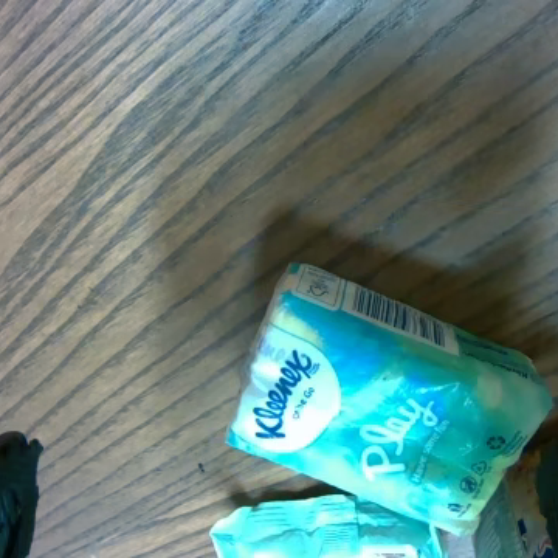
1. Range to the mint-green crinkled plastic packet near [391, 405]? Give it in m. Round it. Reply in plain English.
The distance from the camera to the mint-green crinkled plastic packet near [391, 405] is 0.13 metres.
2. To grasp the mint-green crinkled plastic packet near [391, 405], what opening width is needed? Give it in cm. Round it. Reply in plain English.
The mint-green crinkled plastic packet near [391, 405] measures 7 centimetres across.
